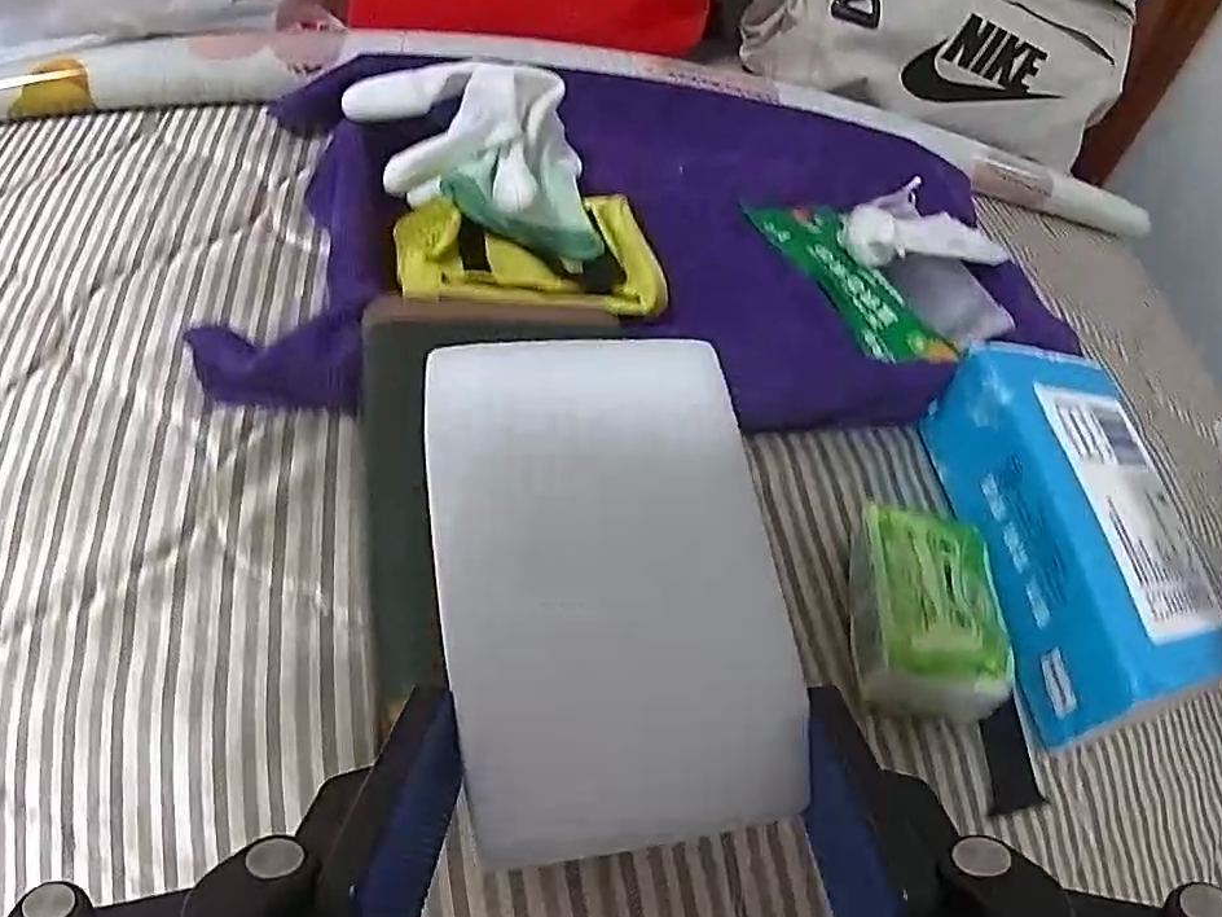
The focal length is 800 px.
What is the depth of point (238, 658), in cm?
21.1
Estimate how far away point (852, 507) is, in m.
0.309
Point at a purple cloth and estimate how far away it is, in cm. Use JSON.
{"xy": [691, 154], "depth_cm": 40.4}
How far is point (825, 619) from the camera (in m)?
0.275
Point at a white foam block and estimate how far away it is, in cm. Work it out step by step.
Pixel: (620, 652)
Endpoints: (440, 614), (773, 562)
Span in pixels = √((773 − 440)² + (614 − 562)²) = 337 px
Actual span ≈ 5.5 cm
Distance = focal length × actual span ÷ span in pixels = 800 × 5.5 ÷ 337 = 13.1 cm
